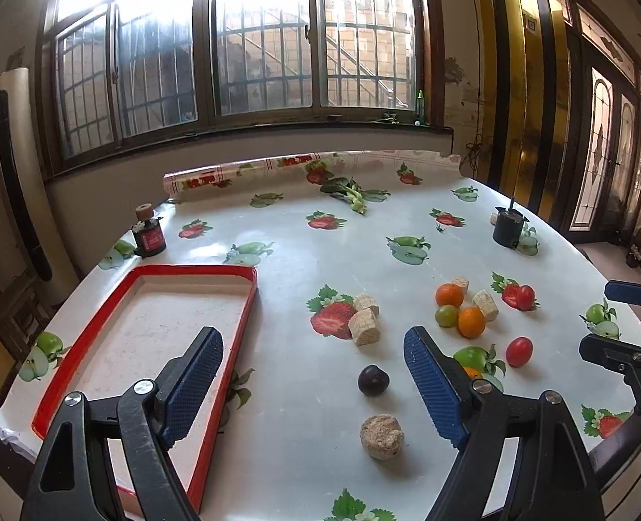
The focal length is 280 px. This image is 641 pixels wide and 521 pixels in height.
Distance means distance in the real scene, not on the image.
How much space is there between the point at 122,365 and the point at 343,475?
25.6 centimetres

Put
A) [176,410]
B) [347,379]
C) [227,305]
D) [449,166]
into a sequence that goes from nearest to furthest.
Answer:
[176,410]
[347,379]
[227,305]
[449,166]

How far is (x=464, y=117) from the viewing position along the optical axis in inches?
51.13

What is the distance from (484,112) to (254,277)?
167.5cm

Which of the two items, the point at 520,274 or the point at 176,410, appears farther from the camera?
the point at 520,274

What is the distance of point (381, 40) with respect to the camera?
4.035 feet

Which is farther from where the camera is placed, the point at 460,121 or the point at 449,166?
the point at 460,121

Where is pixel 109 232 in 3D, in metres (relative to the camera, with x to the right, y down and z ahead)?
(-1.452, -0.189, 1.489)

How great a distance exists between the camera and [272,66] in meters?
1.302

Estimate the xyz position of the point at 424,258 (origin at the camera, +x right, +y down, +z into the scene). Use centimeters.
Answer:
(16.6, -0.2, 41.7)

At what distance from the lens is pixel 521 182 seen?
3.853 ft

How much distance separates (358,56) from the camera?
129.3 centimetres

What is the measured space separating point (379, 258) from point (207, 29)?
160.0 cm

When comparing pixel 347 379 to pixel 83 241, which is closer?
pixel 347 379

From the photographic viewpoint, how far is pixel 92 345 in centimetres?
24.4

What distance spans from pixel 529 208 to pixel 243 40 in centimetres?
192.4

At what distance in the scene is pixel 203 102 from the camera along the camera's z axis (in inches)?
50.56

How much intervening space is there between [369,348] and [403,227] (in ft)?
0.968

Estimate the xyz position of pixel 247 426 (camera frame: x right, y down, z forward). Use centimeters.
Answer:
(-6.2, 14.4, 20.1)

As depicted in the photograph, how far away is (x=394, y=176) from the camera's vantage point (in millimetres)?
749

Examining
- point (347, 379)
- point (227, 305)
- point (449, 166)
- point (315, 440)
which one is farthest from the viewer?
point (449, 166)

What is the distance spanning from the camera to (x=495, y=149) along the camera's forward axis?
128.1 centimetres

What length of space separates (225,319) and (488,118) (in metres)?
1.714
